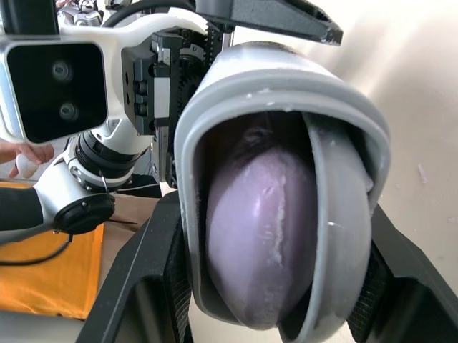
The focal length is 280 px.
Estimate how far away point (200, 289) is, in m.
0.07
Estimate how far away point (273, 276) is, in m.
0.06
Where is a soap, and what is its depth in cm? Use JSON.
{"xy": [260, 235], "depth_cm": 5.4}
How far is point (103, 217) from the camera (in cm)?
30.9
